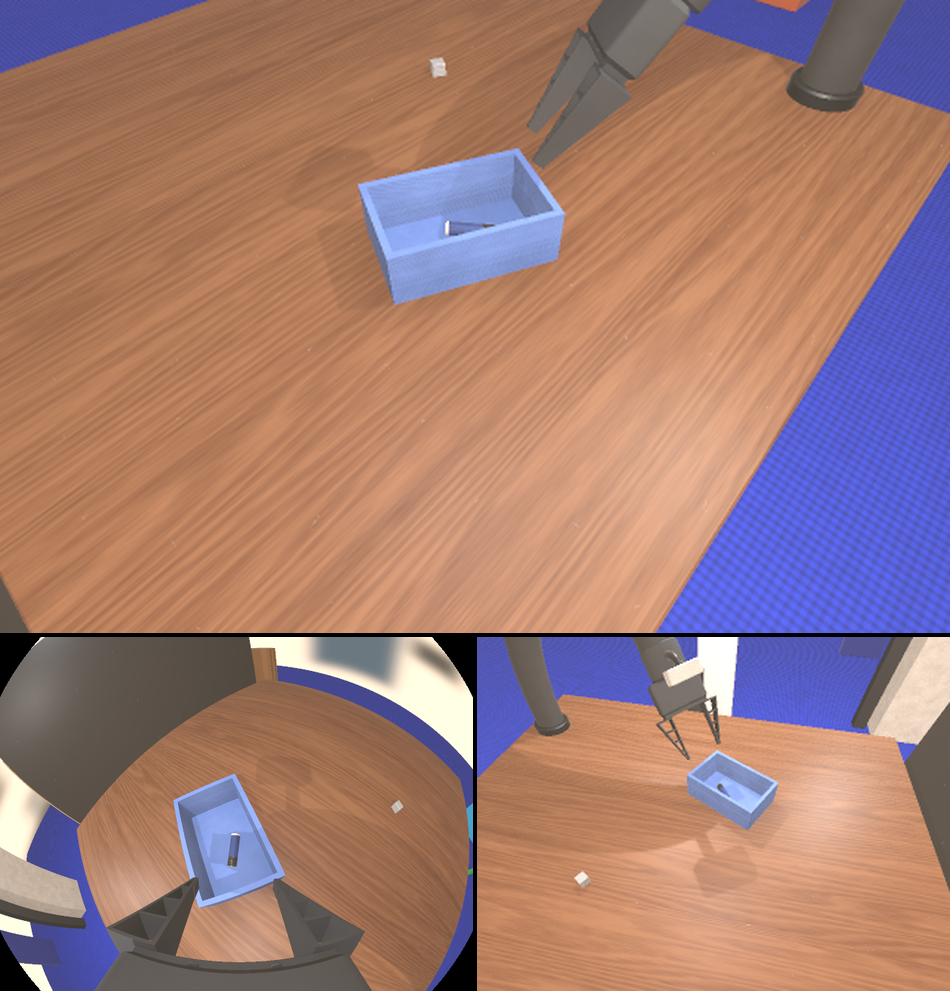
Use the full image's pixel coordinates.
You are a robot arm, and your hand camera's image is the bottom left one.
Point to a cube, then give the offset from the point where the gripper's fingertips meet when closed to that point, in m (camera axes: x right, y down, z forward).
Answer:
(397, 806), offset (0.318, -0.079, 0.071)

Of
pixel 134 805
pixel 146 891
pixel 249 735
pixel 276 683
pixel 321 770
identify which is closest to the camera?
pixel 146 891

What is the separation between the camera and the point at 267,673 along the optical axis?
4.416 feet

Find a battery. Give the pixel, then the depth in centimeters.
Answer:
[234,850], 24.0 centimeters

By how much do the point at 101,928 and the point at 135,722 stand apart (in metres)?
1.622

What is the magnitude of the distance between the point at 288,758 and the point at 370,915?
1.118 ft

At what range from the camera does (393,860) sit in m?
0.187

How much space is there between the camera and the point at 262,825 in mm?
269

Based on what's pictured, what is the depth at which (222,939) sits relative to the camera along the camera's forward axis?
0.193 m

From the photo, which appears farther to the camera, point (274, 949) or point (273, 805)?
point (273, 805)

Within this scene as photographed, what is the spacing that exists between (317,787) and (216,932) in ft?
0.997

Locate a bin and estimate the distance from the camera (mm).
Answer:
(211, 842), 267 mm

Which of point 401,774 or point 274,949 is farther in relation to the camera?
point 401,774

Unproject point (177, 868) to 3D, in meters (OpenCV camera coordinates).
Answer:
(-0.102, 0.093, 0.259)

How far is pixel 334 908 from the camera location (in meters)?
0.184

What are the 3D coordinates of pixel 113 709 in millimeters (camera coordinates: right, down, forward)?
(-389, -331, 340)

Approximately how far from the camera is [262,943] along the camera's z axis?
0.593ft

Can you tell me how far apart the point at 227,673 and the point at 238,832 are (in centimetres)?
72.7

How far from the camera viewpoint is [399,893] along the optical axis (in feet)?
0.515

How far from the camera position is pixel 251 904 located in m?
0.213
